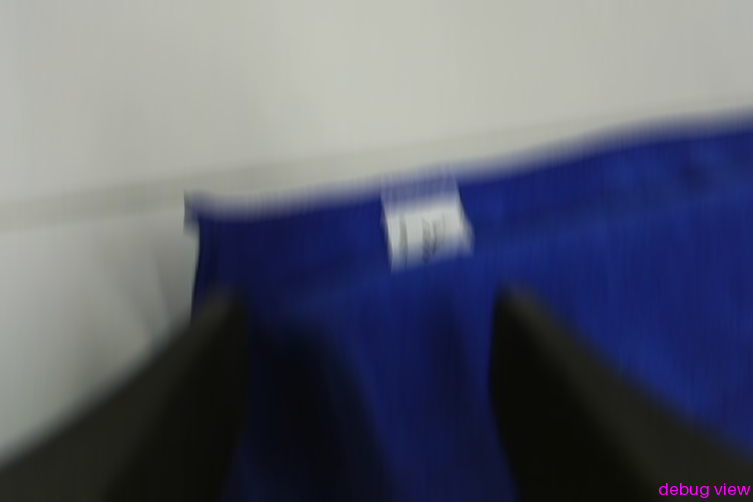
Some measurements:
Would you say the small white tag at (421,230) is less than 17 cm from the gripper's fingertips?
Yes
